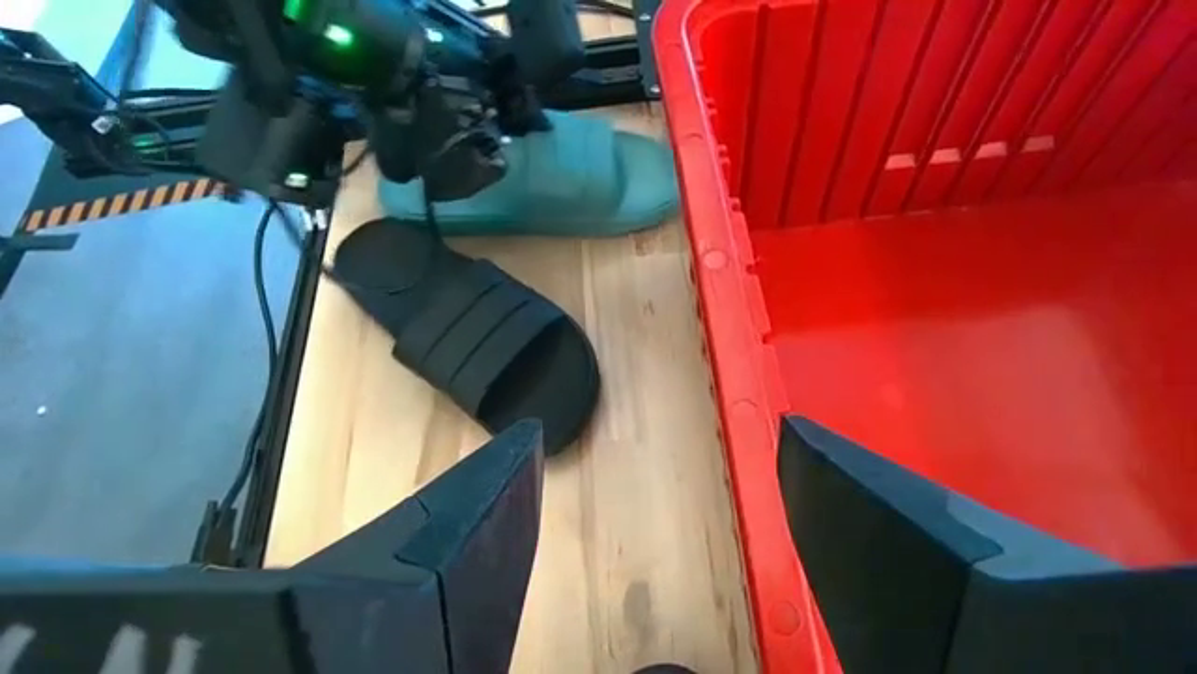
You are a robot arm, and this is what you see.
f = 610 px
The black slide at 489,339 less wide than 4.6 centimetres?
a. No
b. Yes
a
